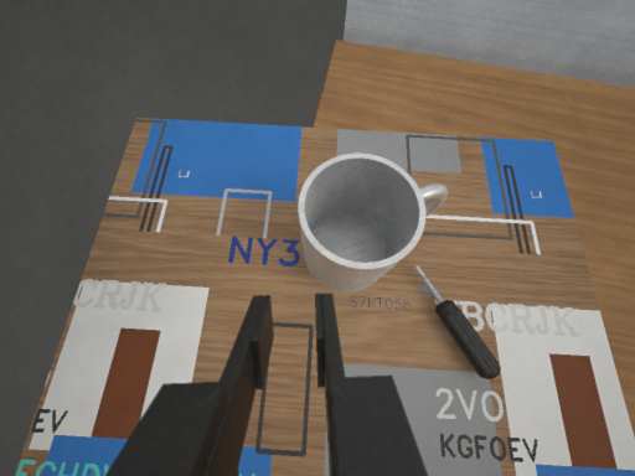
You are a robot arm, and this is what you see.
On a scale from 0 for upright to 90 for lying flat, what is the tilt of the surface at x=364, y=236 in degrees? 90
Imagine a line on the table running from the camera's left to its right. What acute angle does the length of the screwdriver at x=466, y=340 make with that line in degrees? 60
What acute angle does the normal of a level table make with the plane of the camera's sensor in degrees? 70
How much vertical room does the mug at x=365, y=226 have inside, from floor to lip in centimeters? 8.3
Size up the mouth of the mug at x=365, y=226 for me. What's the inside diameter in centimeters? 7.1
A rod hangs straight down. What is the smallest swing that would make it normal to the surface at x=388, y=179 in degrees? 90
